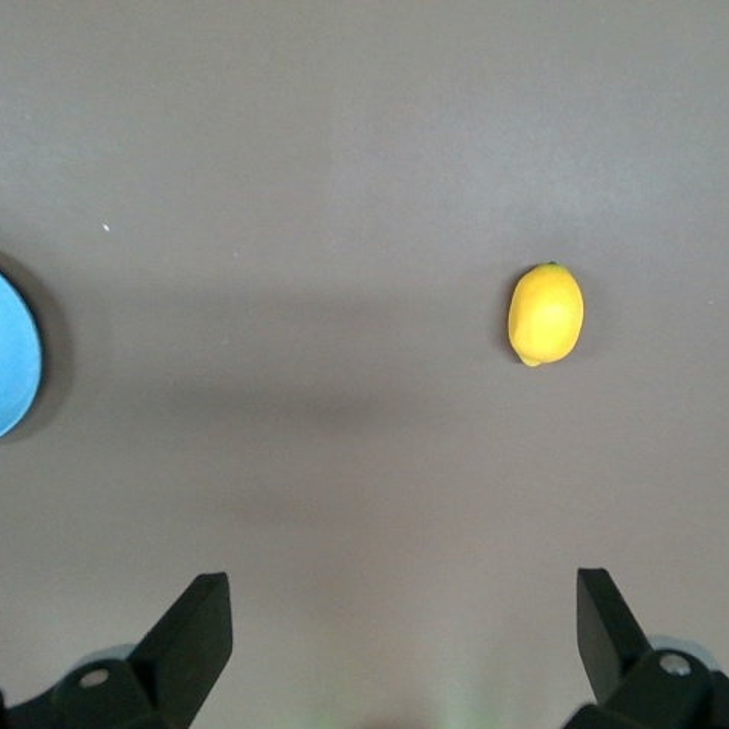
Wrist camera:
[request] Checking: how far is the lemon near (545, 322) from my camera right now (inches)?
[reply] The depth is 19.5 inches.
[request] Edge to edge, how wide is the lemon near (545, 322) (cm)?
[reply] Best guess: 6.2 centimeters.
